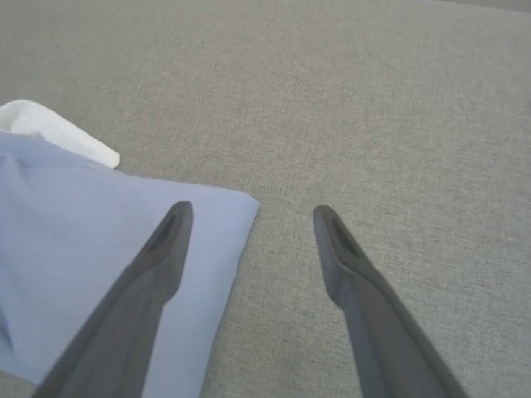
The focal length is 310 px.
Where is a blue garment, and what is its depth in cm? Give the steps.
Pixel: (39, 221)
Endpoints: (35, 381), (93, 162)
Span in the image = √((93 - 35)² + (381 - 162)²) = 227 px
Actual span ≈ 14.9 cm
Distance = focal length × actual span / span in the image = 310 × 14.9 / 227 = 20.3 cm
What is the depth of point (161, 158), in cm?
24.6
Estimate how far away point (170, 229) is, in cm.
9.2
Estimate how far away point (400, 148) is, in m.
0.23
